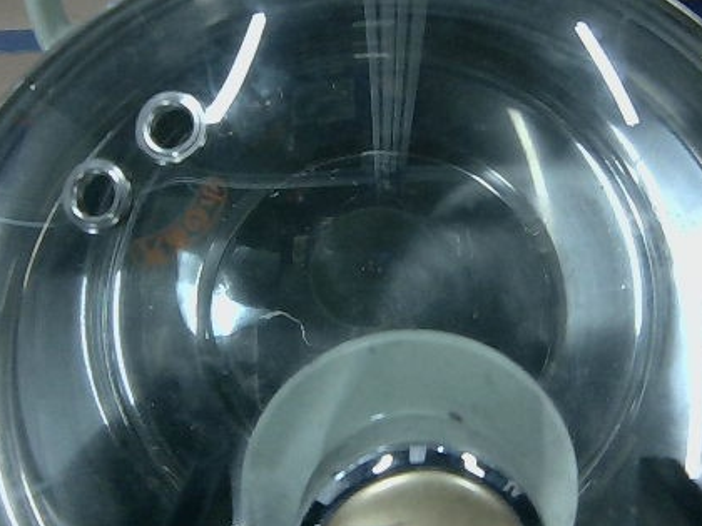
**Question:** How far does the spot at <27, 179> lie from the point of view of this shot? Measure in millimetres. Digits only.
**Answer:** 183

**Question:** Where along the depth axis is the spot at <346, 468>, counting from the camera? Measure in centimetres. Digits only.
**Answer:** 13.8

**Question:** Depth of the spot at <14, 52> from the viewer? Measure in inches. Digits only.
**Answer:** 11.9

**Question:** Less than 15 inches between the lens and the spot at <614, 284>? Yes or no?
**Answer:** Yes

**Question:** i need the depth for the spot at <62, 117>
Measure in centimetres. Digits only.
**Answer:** 17.9

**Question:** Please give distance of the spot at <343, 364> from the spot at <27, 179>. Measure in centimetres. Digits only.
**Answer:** 8.9

